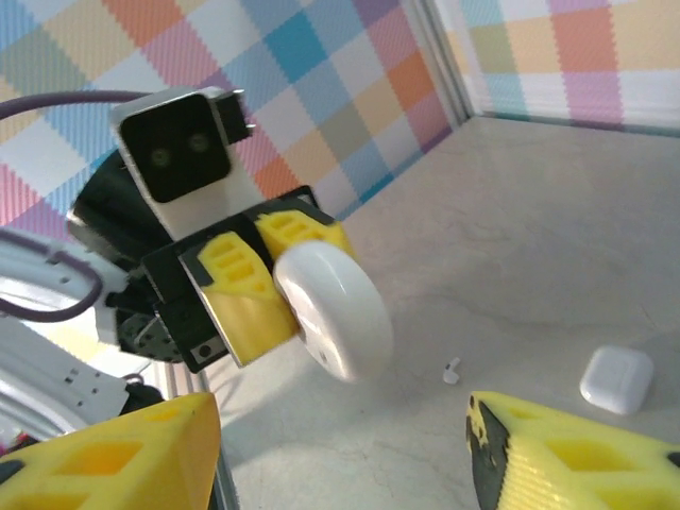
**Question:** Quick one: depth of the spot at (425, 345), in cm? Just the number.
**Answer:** 50

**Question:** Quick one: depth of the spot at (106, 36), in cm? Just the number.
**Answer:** 61

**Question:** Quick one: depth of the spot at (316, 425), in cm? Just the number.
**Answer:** 50

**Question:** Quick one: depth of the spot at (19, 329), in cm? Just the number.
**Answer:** 42

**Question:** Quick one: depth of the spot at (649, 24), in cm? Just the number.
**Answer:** 50

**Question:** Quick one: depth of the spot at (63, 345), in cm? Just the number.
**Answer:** 74

